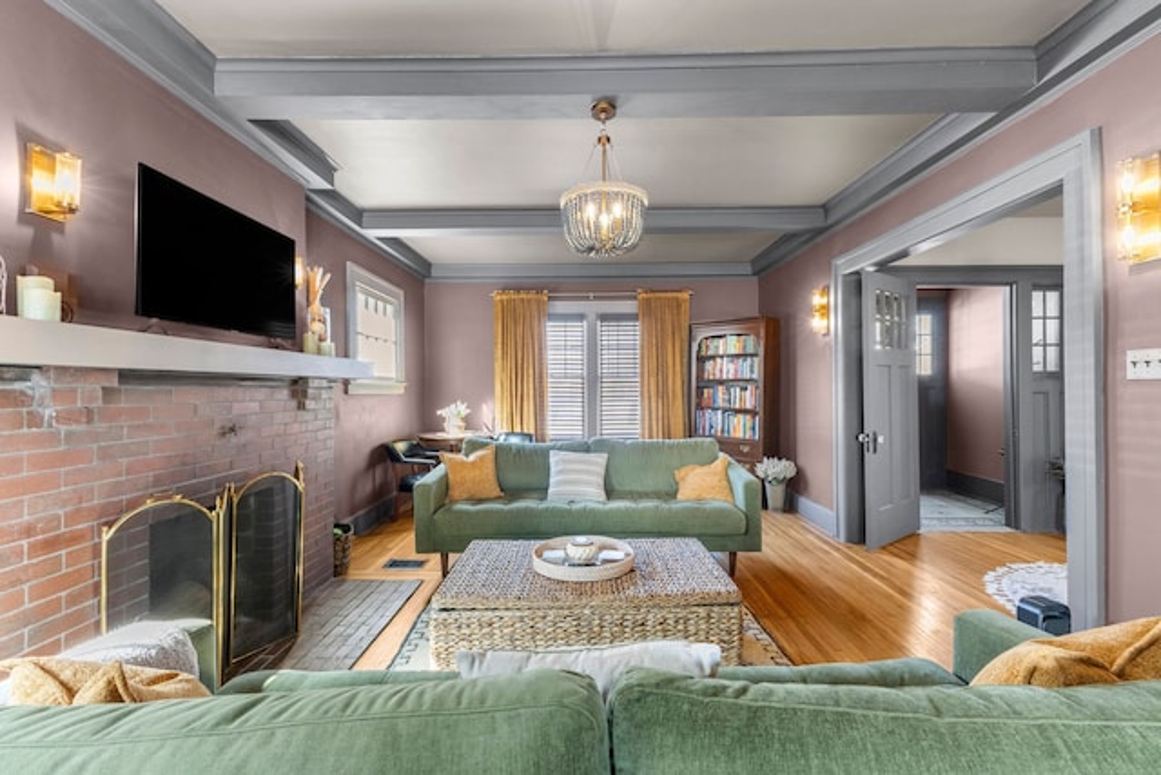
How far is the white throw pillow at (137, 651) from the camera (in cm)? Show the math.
Edges: (58, 655), (199, 675)
Physical size ≈ 34.7 cm
Apparent size = sqrt((199 - 58)^2 + (675 - 655)^2) = 142 px
Focal length ≈ 530 px
Depth = focal length * physical size / apparent size = 530 * 34.7 / 142 = 129.5 cm
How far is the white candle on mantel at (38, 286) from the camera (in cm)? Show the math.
Edges: (34, 275), (34, 316)
Physical size ≈ 12.8 cm
Apparent size = 316 - 275 = 41 px
Depth = focal length * physical size / apparent size = 530 * 12.8 / 41 = 165.5 cm
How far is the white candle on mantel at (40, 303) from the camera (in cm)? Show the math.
Edges: (19, 305), (61, 305)
Physical size ≈ 13.0 cm
Apparent size = 61 - 19 = 42 px
Depth = focal length * physical size / apparent size = 530 * 13.0 / 42 = 164.0 cm
